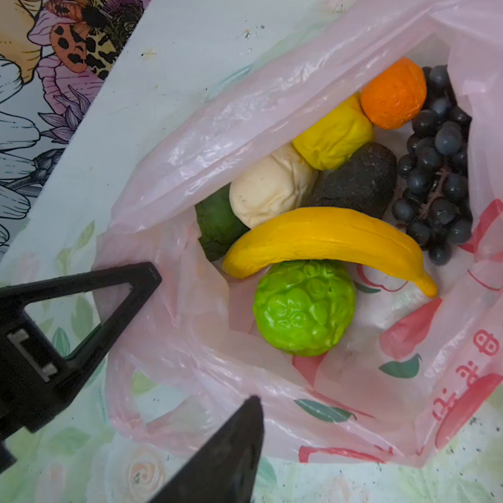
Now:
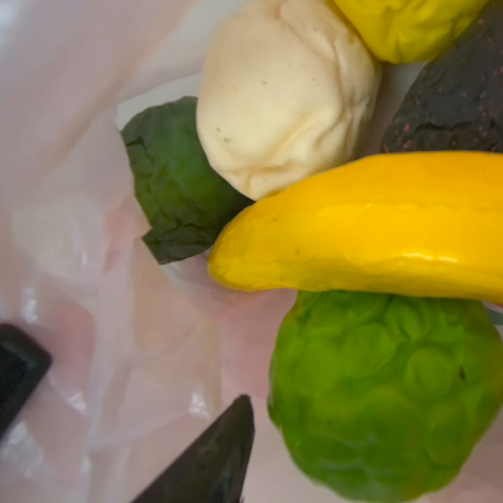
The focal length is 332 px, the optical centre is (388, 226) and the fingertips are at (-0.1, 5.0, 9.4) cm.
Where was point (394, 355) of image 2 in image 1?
[303, 280]
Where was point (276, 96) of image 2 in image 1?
[266, 184]
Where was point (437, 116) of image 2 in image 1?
[328, 194]
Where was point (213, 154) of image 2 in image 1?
[236, 207]
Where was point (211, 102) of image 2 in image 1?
[238, 186]
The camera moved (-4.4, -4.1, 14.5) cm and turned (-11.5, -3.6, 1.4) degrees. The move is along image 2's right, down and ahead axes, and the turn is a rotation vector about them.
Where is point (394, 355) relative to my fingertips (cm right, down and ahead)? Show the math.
In image 1: (303, 280)
Lens distortion: small
With the camera's turn undone = (303, 280) rotated by (11.5, 3.6, -1.4) degrees = (326, 214)
Parallax in y = 214 − 355 = -141 px
Pixels from centre = 214 − 226 = -12 px
Depth = (focal length × move down − pixels from centre × move ahead) / parallax = (332 × (-4.1) − (-12) × 14.5) / (-141) = (-1361.2 − (-174)) / (-141) = -1187.2 / (-141) = 8.4 cm
Right of the camera ≈ 0.1 cm
Down from the camera ≈ 3.0 cm
From the fingertips = (right, down, depth) − fingertips = (0.1, 3.0, 8.4) − (-0.1, 5.0, 9.4) = (0.2, -2.0, -1.0) cm
Would the fingertips close on that exact spot? no
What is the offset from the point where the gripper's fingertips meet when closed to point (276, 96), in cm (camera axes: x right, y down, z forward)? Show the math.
In image 1: (266, 184)
Lens distortion: small
With the camera's turn undone = (266, 184) rotated by (11.5, 3.6, -1.4) degrees = (282, 118)
Parallax in y = 118 − 96 = 22 px
Pixels from centre = 118 − 226 = -108 px
Depth = (focal length × move down − pixels from centre × move ahead) / parallax = (332 × (-4.1) − (-108) × 14.5) / 22 = (-1361.2 − (-1566)) / 22 = 204.8 / 22 = 9.3 cm
Right of the camera ≈ -3.1 cm
Down from the camera ≈ -3.4 cm
From the fingertips = (right, down, depth) − fingertips = (-3.1, -3.4, 9.3) − (-0.1, 5.0, 9.4) = (-3.0, -8.4, -0.1) cm
Would the fingertips close on that exact spot? no
